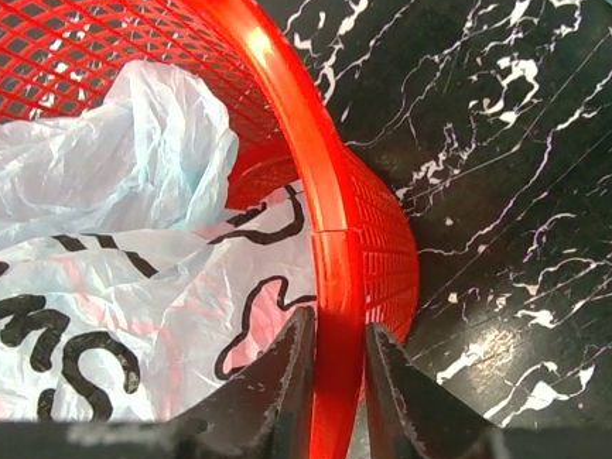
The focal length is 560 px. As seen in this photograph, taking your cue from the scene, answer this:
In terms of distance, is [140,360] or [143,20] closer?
[140,360]

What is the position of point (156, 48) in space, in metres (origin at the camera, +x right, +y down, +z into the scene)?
(-0.067, -0.082, 0.260)

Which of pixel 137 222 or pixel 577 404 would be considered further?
pixel 577 404

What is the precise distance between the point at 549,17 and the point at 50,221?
296 mm

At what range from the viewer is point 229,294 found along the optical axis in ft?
0.605

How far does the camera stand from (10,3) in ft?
0.740

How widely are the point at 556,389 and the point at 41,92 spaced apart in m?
0.322

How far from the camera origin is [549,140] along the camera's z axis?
0.327 metres

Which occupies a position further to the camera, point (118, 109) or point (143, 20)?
point (118, 109)

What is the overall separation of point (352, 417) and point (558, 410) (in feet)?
0.772

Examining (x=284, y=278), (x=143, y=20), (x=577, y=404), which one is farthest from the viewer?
(x=577, y=404)

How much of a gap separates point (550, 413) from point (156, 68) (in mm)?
291

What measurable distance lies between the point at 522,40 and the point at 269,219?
216mm

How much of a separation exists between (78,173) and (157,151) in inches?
1.37

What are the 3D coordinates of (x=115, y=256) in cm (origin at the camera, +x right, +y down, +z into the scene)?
(-6.5, 0.9, 19.4)

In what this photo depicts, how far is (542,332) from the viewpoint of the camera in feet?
1.066

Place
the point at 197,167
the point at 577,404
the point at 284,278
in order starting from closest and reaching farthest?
the point at 284,278 < the point at 197,167 < the point at 577,404

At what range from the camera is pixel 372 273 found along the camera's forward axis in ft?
0.504

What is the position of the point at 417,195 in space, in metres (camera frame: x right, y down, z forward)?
(0.073, -0.022, 0.360)

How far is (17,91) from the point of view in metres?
0.262

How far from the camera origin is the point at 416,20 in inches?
14.30

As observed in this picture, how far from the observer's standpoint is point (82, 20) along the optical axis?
0.233 meters

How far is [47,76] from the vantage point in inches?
10.68
